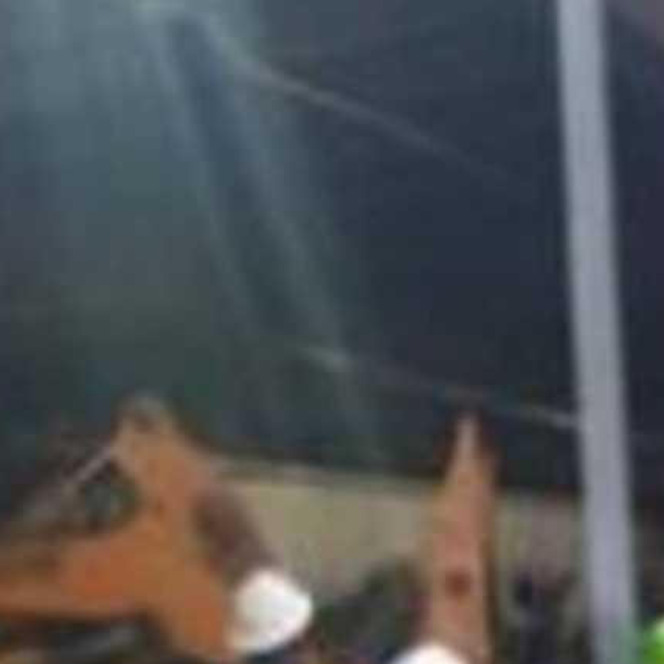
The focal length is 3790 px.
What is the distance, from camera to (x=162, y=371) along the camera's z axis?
19.6 m

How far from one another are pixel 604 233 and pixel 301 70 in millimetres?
2789

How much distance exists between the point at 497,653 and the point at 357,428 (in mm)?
6446

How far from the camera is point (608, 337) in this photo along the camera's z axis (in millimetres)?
12667

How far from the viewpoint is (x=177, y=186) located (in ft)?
57.0

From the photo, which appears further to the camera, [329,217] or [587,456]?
[329,217]

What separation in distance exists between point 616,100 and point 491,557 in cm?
254

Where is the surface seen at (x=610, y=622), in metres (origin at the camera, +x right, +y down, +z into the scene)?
(0.92, 0.96, 12.54)

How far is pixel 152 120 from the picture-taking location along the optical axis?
16.0 metres

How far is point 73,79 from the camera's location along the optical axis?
15.2 meters

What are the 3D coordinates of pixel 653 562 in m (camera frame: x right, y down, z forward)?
(2.16, 1.54, 25.37)

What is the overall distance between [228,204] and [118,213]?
1.88ft

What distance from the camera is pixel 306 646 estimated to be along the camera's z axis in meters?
9.65

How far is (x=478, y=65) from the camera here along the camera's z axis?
15225 millimetres

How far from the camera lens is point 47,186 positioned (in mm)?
17395

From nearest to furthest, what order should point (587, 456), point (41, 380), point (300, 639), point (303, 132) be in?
point (300, 639), point (587, 456), point (303, 132), point (41, 380)

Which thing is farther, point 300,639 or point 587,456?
point 587,456

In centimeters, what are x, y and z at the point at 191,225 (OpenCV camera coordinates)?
(-68, -51, 1822)

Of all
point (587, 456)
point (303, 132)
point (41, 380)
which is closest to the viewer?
point (587, 456)

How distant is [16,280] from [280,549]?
553 cm

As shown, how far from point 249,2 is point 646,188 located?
507 centimetres

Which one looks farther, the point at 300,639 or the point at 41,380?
the point at 41,380

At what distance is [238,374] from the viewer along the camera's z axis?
814 inches
